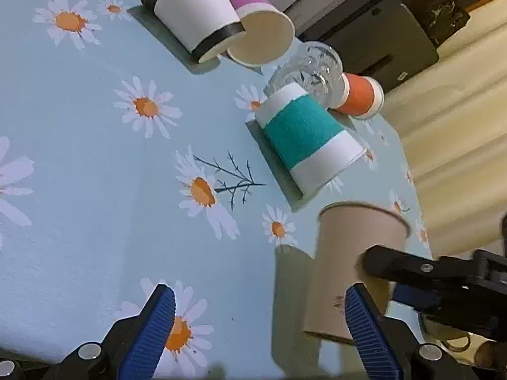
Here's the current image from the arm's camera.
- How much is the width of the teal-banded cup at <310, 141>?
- Roughly 5.9 cm
